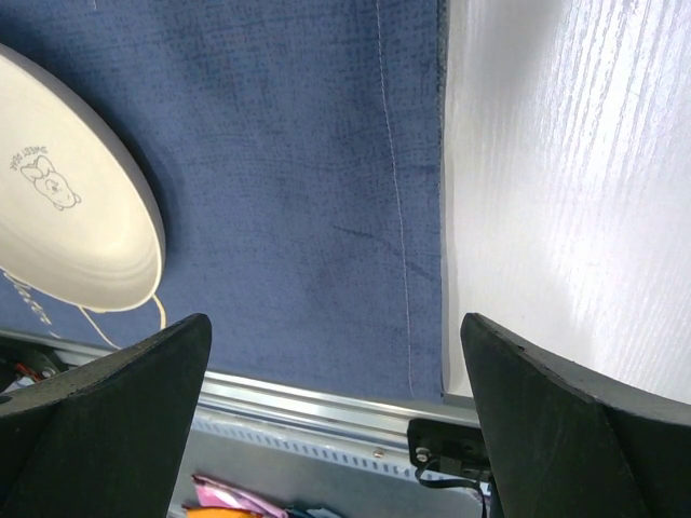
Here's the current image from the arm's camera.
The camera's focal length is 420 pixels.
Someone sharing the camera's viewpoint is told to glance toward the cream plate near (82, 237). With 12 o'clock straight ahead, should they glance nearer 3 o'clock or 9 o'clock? 9 o'clock
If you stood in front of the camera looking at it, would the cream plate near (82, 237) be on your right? Yes
